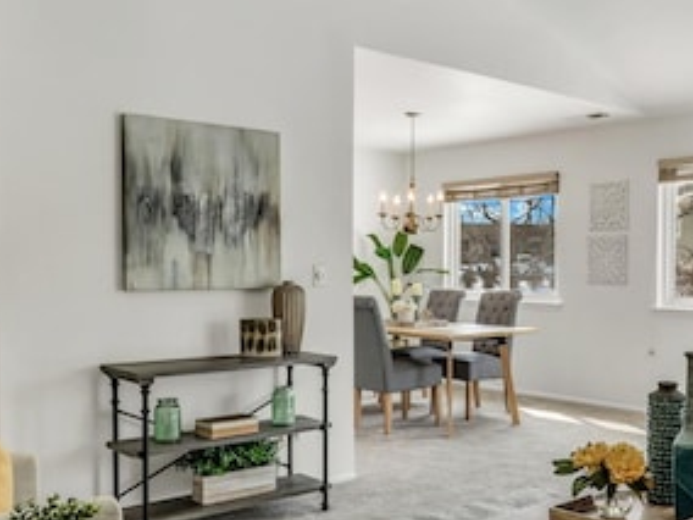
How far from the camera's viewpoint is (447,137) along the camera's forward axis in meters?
7.78

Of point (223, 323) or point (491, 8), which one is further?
point (491, 8)

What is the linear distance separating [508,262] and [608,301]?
1.35m

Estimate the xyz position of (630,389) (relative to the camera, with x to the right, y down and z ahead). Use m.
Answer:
(2.30, 1.05, 6.59)

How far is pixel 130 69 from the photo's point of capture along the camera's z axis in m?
4.03

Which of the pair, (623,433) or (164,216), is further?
(623,433)

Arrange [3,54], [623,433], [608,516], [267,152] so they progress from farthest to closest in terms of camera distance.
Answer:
[623,433] > [267,152] > [3,54] > [608,516]

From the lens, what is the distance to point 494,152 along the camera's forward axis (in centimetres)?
794

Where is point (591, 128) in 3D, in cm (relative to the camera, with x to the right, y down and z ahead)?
(206, -111, 691)

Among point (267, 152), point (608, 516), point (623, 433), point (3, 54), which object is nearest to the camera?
point (608, 516)

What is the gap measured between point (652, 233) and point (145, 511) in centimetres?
444

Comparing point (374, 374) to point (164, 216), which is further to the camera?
point (374, 374)

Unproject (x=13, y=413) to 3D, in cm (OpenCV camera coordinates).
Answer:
(-135, 64, 375)

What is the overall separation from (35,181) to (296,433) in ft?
5.48

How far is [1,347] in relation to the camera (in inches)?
146

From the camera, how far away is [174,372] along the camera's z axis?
150 inches

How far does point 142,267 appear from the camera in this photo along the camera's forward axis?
4.05 meters

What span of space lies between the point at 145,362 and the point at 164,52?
1.44 metres

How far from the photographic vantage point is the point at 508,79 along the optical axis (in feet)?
17.4

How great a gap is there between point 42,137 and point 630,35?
349 centimetres

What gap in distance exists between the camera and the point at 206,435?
396cm

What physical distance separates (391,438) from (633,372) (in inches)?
85.6

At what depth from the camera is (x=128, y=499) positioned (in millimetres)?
4095
